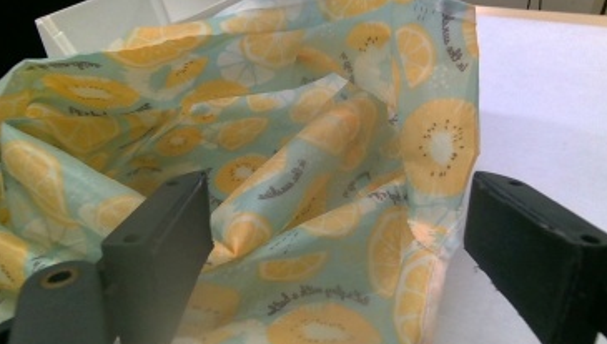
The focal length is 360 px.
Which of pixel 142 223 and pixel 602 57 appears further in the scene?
pixel 602 57

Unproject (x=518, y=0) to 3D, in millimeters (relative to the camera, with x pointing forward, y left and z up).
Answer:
(1287, -776, 620)

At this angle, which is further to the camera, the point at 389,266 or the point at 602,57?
the point at 602,57

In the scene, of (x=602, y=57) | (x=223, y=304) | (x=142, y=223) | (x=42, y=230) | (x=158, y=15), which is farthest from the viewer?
(x=158, y=15)

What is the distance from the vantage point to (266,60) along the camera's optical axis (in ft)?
0.871

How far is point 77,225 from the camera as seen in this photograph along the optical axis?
18.4 centimetres

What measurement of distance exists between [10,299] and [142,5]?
524 mm

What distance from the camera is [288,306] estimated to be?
0.573ft

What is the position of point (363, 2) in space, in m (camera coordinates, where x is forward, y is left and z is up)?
(0.212, -0.036, 0.100)

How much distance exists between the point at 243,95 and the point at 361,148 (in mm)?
110

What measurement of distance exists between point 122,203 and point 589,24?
470 millimetres

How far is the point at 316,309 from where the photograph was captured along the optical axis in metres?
0.169

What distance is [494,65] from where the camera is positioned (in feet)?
1.090

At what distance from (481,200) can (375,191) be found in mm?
104

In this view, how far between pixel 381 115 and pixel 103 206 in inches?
6.62

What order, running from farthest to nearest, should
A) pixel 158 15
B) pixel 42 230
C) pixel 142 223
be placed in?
pixel 158 15, pixel 42 230, pixel 142 223

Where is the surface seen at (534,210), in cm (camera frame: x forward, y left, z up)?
(7.6, -4.9, -0.8)

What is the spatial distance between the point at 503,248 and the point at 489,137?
0.207 metres

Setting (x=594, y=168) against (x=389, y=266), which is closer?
(x=389, y=266)

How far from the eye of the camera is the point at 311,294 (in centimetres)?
17.3

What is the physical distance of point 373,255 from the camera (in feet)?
0.578

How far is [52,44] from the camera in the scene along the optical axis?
0.496 meters

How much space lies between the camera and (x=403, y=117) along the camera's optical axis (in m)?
0.201
